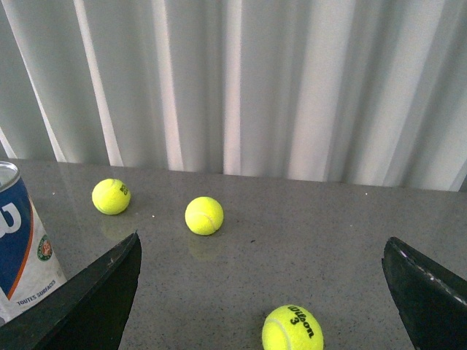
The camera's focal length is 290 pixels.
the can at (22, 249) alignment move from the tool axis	Left by 20.3 centimetres, down by 11.9 centimetres
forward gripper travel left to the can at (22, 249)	12.0 centimetres
